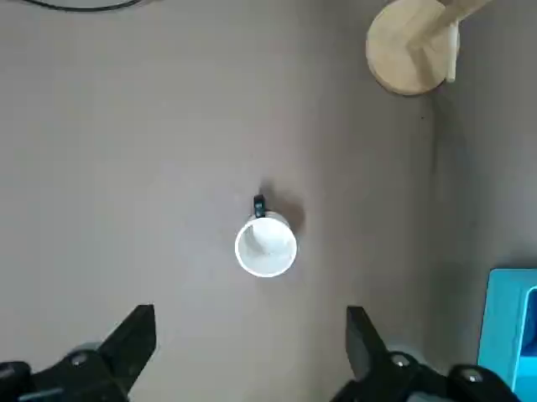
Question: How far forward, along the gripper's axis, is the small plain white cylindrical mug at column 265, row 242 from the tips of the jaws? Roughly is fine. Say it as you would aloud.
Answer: seventeen inches

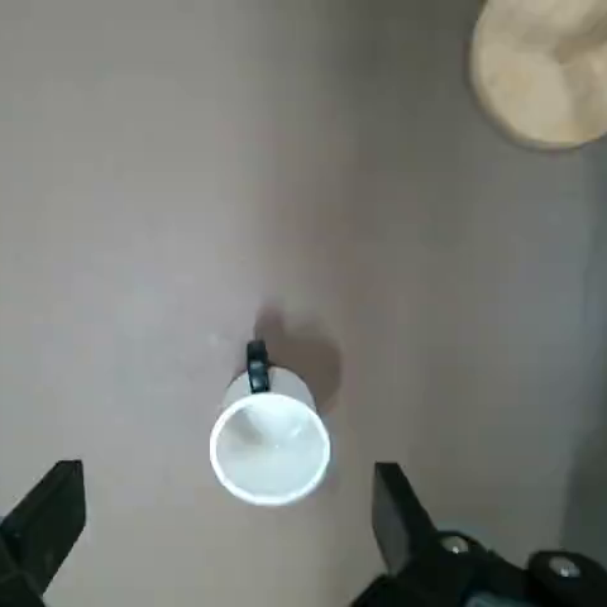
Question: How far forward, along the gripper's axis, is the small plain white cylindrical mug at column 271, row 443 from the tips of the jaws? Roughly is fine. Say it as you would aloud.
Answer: twelve inches

